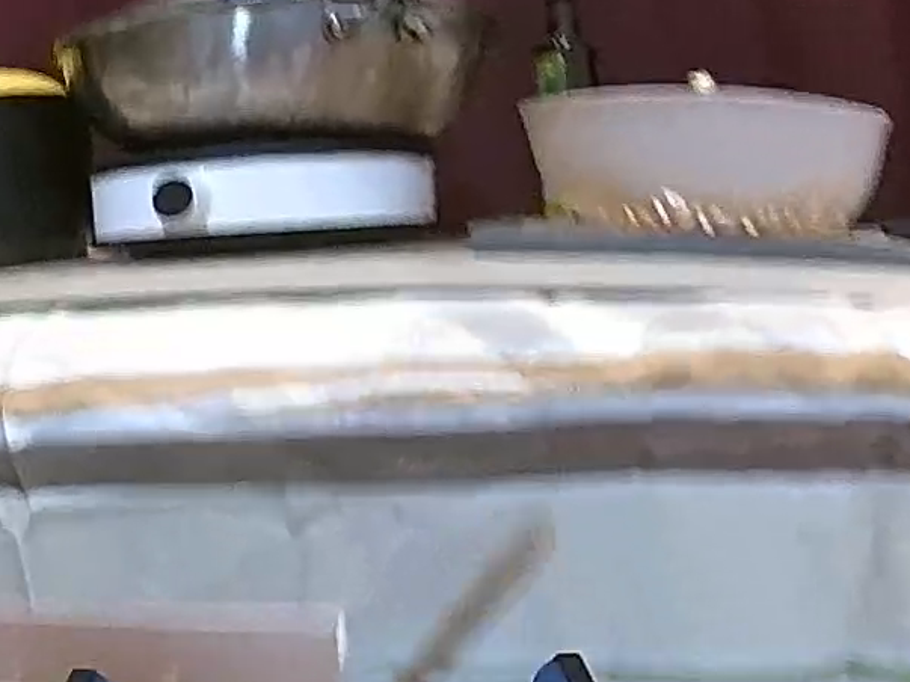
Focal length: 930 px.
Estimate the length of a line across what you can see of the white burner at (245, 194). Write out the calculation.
Physical span: about 23.6 cm
Endpoints: (94, 205), (433, 182)
Span in the image = sqrt((433 - 94)^2 + (205 - 182)^2) = 340 px
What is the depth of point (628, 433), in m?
0.403
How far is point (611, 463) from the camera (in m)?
0.409
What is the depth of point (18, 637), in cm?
33.5
